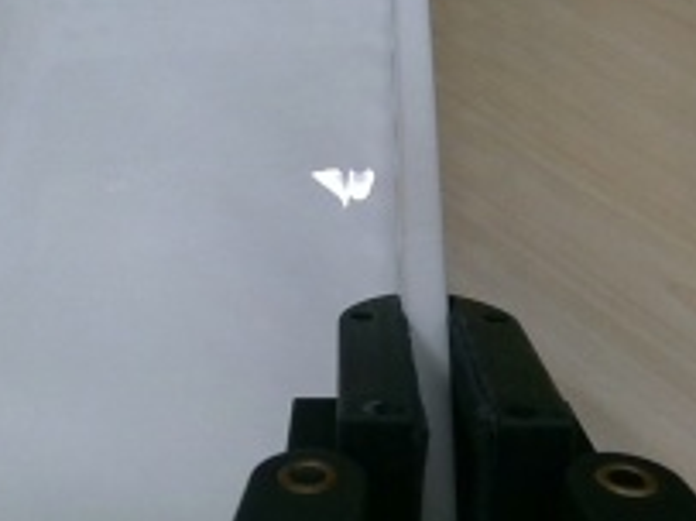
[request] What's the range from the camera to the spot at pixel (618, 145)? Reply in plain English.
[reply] Maybe 20.0 cm.
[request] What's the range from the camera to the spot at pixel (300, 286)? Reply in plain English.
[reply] Maybe 18.9 cm.
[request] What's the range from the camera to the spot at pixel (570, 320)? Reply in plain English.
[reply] Maybe 17.6 cm.
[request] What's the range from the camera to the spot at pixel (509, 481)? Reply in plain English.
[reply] Maybe 7.1 cm.
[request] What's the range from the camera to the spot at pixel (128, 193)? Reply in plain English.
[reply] Maybe 20.9 cm.
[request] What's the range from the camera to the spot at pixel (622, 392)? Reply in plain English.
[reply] Maybe 16.6 cm.
